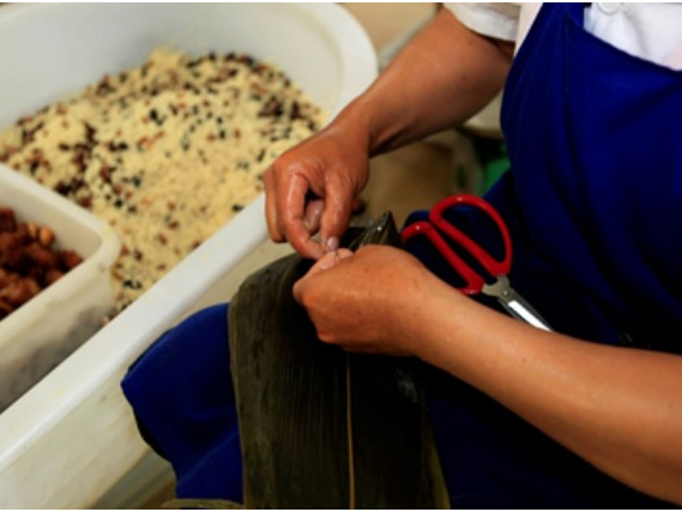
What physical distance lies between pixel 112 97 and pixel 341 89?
57cm

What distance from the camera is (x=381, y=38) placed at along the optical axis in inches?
83.8

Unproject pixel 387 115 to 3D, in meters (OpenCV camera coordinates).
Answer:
(0.06, -0.18, 1.01)

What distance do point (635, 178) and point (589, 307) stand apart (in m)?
0.16

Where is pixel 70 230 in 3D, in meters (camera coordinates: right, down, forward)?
(-0.41, -0.04, 1.21)

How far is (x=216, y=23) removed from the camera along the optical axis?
1629 mm

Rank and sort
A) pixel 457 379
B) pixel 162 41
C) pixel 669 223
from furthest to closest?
pixel 162 41 > pixel 457 379 > pixel 669 223

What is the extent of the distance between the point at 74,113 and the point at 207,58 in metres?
0.30

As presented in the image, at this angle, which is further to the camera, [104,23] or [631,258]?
[104,23]

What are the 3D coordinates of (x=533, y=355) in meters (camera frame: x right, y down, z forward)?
(0.16, 0.08, 0.65)

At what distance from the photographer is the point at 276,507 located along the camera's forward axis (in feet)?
2.42

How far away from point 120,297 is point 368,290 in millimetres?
655

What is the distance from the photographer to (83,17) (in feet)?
5.02

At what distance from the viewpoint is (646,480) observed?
627mm

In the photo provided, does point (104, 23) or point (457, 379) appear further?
point (104, 23)

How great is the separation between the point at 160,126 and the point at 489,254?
85 centimetres

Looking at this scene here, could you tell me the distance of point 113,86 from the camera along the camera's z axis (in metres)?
1.64

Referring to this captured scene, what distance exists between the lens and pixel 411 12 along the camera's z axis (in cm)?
211

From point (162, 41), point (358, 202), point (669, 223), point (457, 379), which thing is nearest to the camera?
point (669, 223)

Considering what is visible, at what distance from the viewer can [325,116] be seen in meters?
1.54

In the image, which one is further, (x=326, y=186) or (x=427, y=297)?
(x=326, y=186)

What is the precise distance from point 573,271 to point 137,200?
88 centimetres

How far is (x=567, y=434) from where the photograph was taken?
25.4 inches
